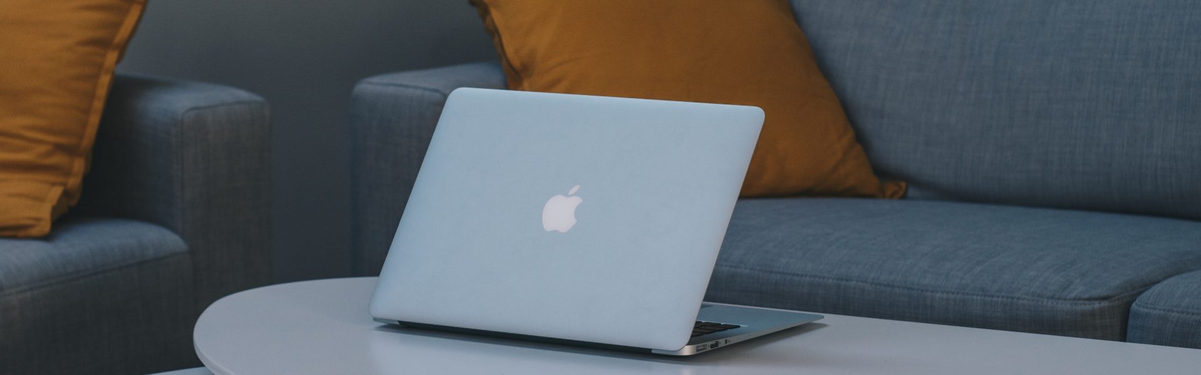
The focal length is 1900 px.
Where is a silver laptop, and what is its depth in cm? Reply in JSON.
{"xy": [576, 223], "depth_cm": 178.8}
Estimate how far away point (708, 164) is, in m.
1.759
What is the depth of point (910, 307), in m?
2.304
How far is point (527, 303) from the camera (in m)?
1.781
